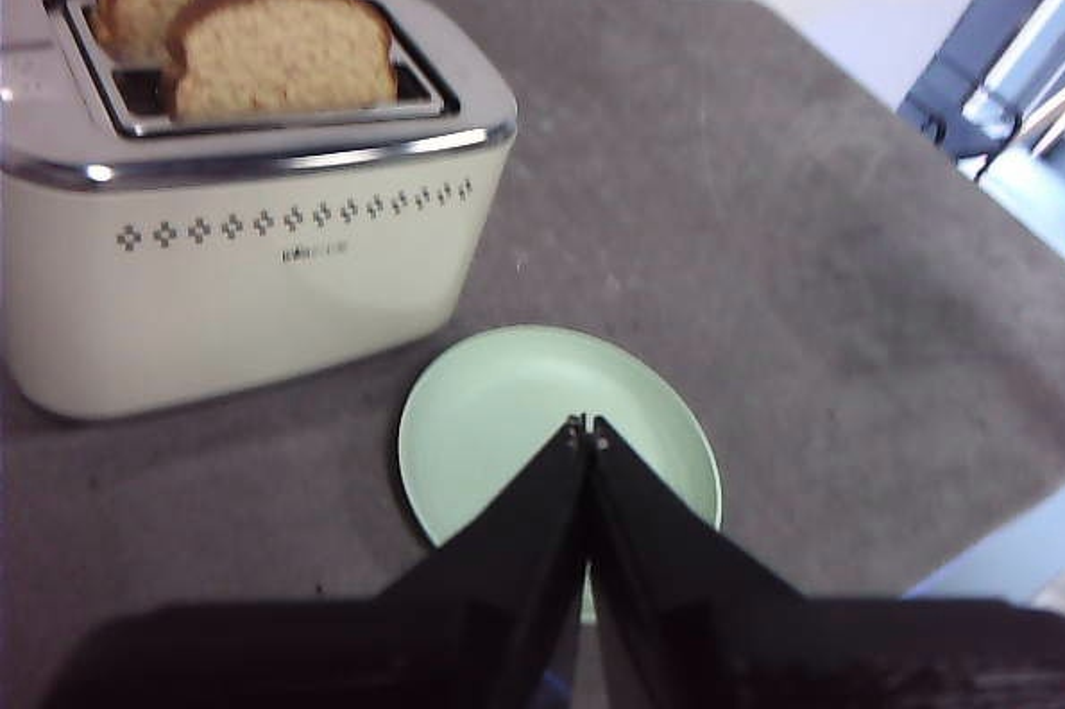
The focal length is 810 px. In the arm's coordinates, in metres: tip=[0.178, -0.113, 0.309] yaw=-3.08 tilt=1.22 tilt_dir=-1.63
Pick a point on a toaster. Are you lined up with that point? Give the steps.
Toaster: at (188, 262)
Where the gripper would land if lowered straight down: below the image
Offset right in the image: about -0.128 m
Offset up in the image: about 0.194 m
Image right, in the arm's axes = (cos(yaw), sin(yaw)) = (cos(-3.08), sin(-3.08)) = (-0.998, -0.062)
Image up, in the arm's axes = (-sin(yaw), cos(yaw)) = (0.062, -0.998)
Move = offset right * image right + offset up * image up = -0.128 * (-0.998, -0.062) + 0.194 * (0.062, -0.998) = (0.140, -0.186) m
Target = tip + move = (0.178, -0.113) + (0.140, -0.186) = (0.318, -0.299) m
Length of the move = sqrt(0.140^2 + (-0.186)^2) = 0.233 m
Lined up (within 0.02 m)? 0.233 >= 0.02, so no
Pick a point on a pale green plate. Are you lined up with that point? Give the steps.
Pale green plate: at (494, 396)
Where the gripper would land if lowered straight down: below the image
Offset right in the image: about 0.035 m
Offset up in the image: about 0.261 m
Image right, in the arm's axes = (cos(yaw), sin(yaw)) = (cos(-3.08), sin(-3.08)) = (-0.998, -0.062)
Image up, in the arm's axes = (-sin(yaw), cos(yaw)) = (0.062, -0.998)
Move = offset right * image right + offset up * image up = 0.035 * (-0.998, -0.062) + 0.261 * (0.062, -0.998) = (-0.019, -0.263) m
Target = tip + move = (0.178, -0.113) + (-0.019, -0.263) = (0.159, -0.376) m
Length of the move = sqrt((-0.019)^2 + (-0.263)^2) = 0.264 m
Lined up (within 0.02 m)? 0.264 >= 0.02, so no
